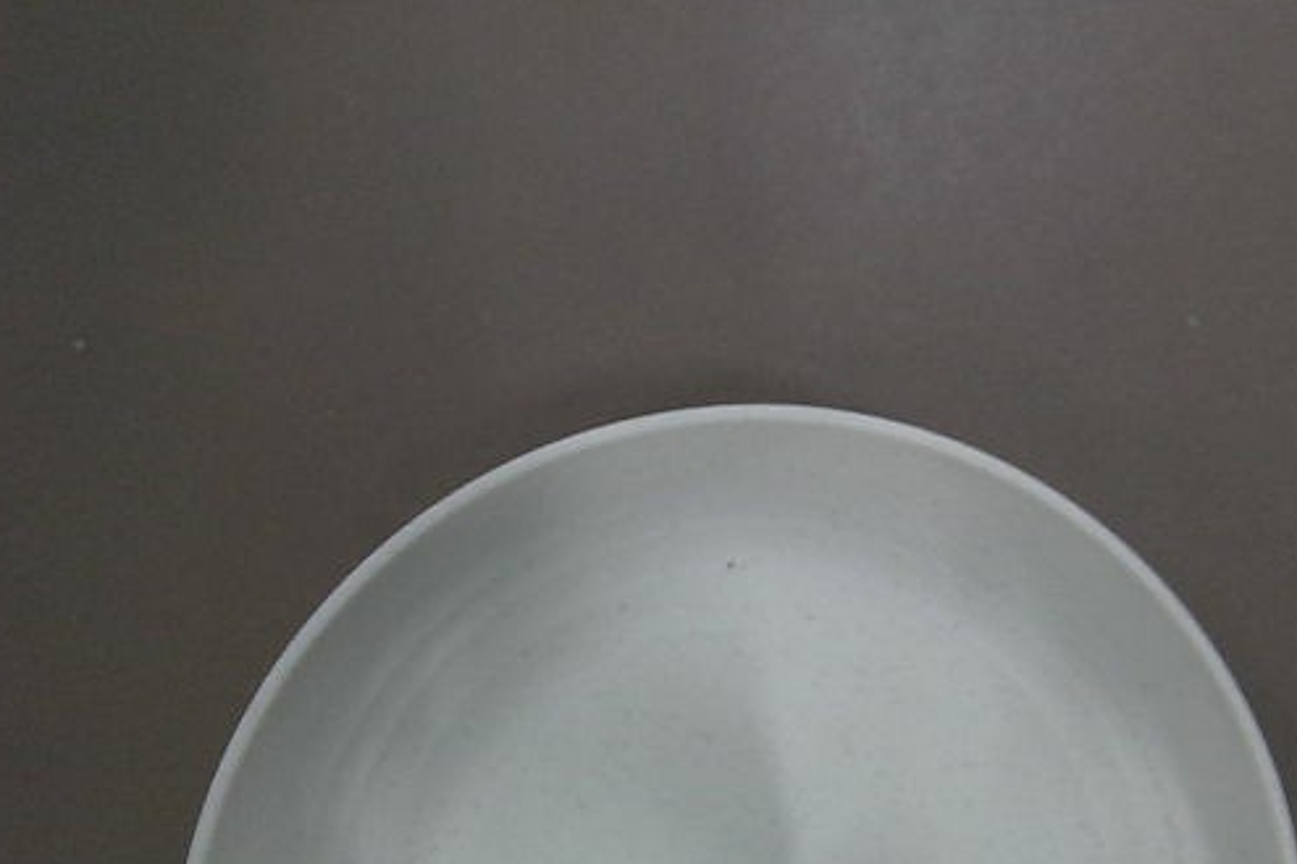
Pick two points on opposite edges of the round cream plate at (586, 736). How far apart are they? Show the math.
Actual size ≈ 19.1 cm
Edges: (203, 807), (1285, 807)
Apparent size = 1285 - 203 = 1082 px
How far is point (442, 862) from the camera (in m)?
0.232
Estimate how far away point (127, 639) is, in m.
0.234
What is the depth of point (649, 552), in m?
0.239
